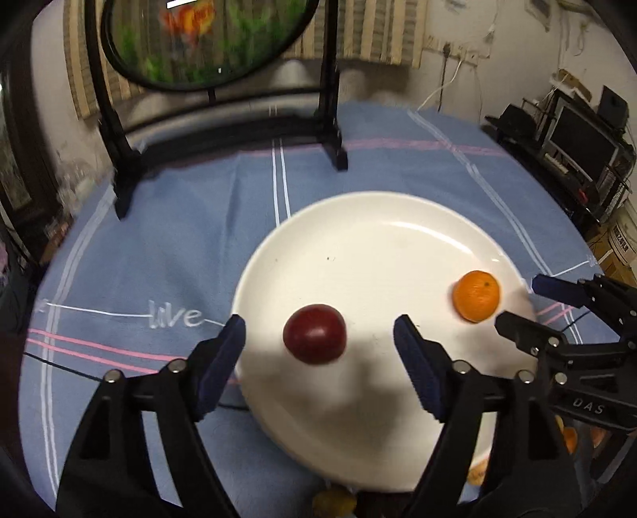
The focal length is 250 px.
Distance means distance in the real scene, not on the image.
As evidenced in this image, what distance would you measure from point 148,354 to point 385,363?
195 mm

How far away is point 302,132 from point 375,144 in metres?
0.122

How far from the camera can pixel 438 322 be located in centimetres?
18.4

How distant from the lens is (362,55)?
626 mm

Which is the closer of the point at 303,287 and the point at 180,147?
the point at 303,287

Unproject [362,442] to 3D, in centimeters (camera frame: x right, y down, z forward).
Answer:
(2.9, 12.7, 12.6)

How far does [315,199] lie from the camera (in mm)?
293

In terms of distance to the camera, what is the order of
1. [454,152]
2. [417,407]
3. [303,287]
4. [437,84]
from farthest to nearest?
[437,84]
[454,152]
[303,287]
[417,407]

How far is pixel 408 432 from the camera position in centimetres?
13.0

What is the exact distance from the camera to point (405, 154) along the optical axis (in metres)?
0.353

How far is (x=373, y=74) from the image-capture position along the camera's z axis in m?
0.794

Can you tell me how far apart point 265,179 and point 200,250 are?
0.453ft

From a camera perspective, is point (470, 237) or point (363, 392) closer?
point (363, 392)

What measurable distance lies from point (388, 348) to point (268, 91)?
34.6cm

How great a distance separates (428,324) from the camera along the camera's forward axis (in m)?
0.183

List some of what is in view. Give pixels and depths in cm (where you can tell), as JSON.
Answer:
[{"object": "yellowish fruit", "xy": [334, 502]}, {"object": "blue striped tablecloth", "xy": [159, 247], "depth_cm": 22.9}, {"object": "round painted screen", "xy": [207, 40]}, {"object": "dark red plum", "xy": [314, 339], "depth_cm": 14.3}, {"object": "mandarin", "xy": [476, 296], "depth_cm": 16.6}, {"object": "white plate", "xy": [358, 238], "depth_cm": 23.3}]

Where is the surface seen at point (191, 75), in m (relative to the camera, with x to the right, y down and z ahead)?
(-0.172, -0.239, 0.233)

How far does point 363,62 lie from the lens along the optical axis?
75.0 centimetres
